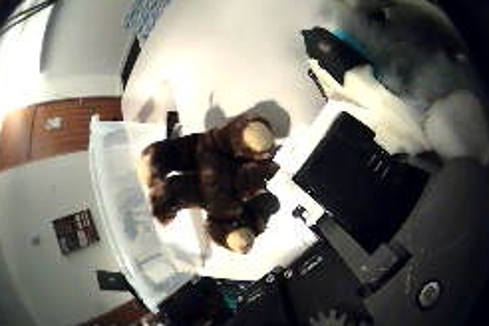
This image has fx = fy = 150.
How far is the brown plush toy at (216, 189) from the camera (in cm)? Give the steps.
Physical span ~ 16.3 cm
Opposite edges: (199, 134), (237, 252)
Apparent span = sqrt((237 - 199)**2 + (252 - 134)**2) = 124 px
Depth = focal length * physical span / apparent span = 150 * 16.3 / 124 = 19.7 cm
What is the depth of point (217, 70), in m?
0.230
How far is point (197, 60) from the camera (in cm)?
25.2
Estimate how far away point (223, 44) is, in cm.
20.8
